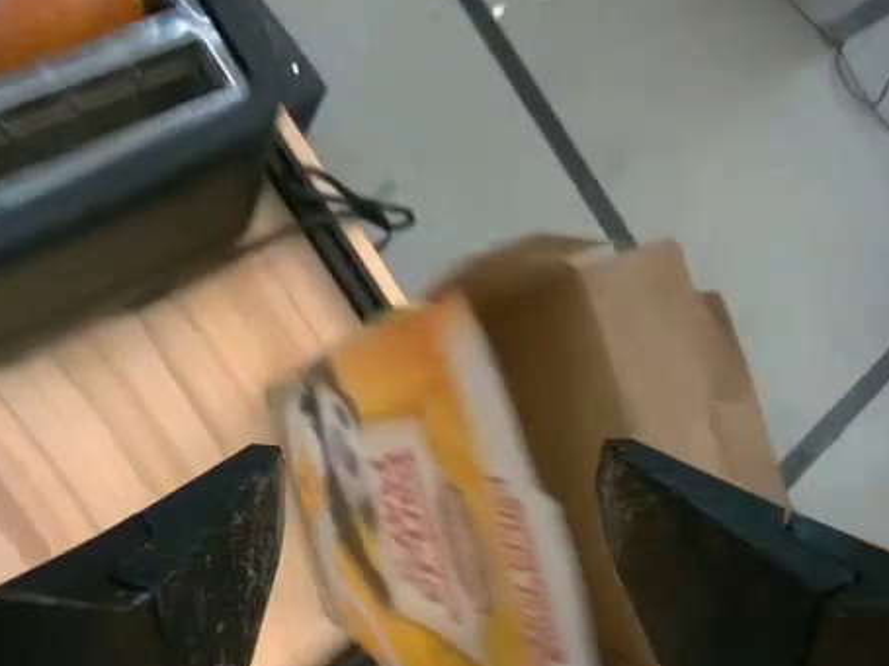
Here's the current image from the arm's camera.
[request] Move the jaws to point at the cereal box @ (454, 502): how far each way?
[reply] Right: 1.3 centimeters, down: 7.7 centimeters.
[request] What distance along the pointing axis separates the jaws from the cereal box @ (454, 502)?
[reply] Roughly 9.9 centimeters.
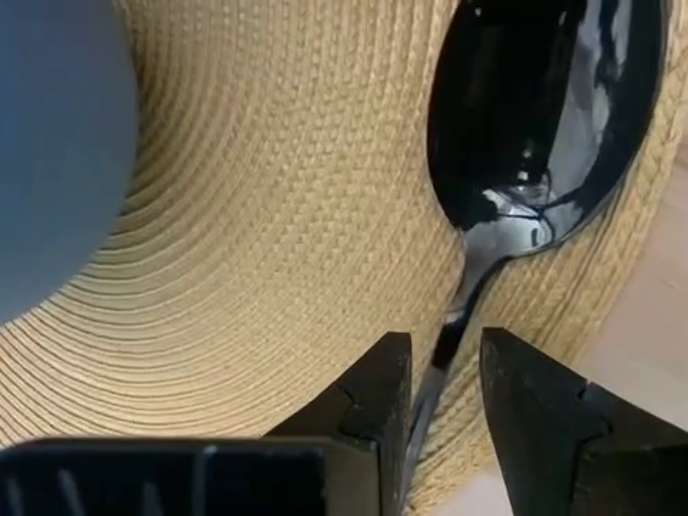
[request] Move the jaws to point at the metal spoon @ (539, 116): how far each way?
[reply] Right: 1.9 centimeters, up: 5.0 centimeters.
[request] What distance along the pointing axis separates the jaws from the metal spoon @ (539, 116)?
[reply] Roughly 1.0 centimeters.
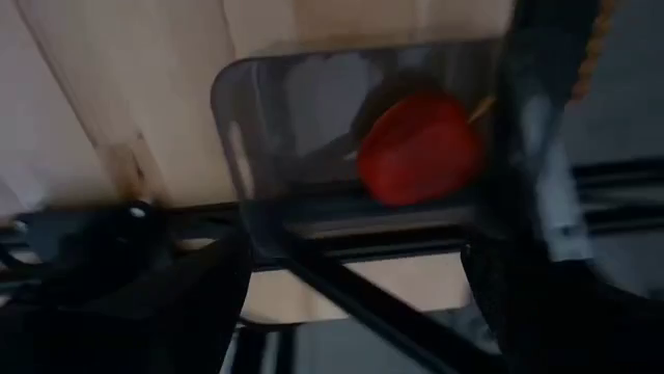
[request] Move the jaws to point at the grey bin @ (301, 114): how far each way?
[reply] Left: 3.7 centimeters, up: 2.1 centimeters.
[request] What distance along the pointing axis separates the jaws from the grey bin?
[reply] Roughly 17.2 centimeters.
